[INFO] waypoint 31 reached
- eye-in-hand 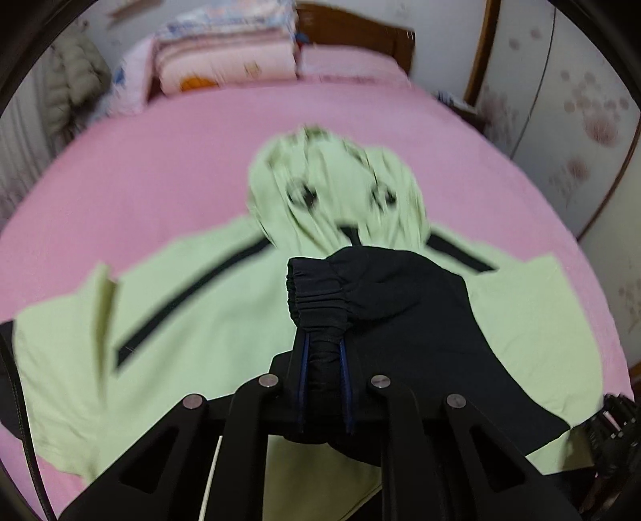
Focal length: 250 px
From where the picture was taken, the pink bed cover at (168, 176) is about 345 mm away.
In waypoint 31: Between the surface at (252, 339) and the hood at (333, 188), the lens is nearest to the surface at (252, 339).
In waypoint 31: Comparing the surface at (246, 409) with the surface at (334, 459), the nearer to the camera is the surface at (246, 409).
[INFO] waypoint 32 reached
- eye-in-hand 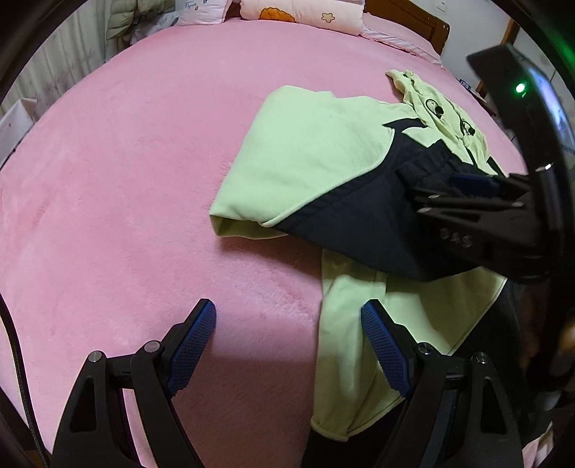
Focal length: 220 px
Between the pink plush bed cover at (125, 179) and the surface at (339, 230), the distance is 183 mm.
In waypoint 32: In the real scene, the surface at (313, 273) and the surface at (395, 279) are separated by 57 mm, point to point.
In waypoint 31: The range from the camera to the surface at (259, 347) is 184 mm.
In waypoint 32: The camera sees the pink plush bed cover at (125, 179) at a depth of 154 mm.
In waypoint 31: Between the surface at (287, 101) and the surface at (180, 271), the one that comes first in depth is the surface at (180, 271).
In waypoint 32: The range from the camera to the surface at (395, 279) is 134 mm.
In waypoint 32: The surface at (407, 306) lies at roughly 129 mm from the camera.
